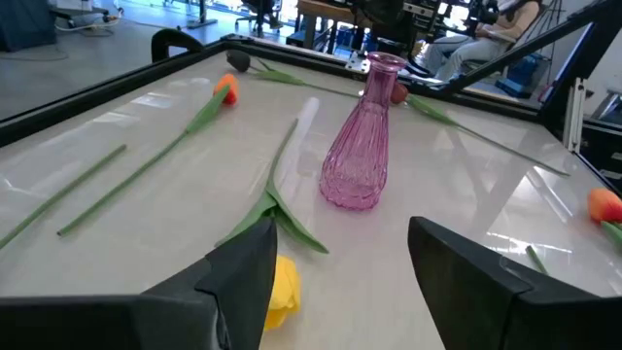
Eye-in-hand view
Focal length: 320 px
(1) If the robot kept only the left half of the image, would the leaf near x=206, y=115 still be visible?
Solution: yes
(2) To drag the vase away from the leaf, should I pull it leftward in the picture?
Solution: no
